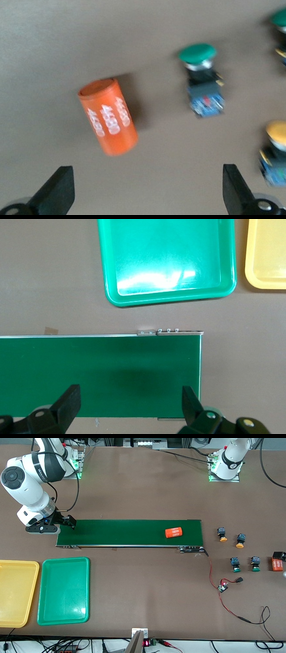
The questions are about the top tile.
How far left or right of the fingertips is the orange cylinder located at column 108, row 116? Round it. left: 5cm
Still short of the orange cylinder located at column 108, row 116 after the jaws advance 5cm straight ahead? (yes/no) yes
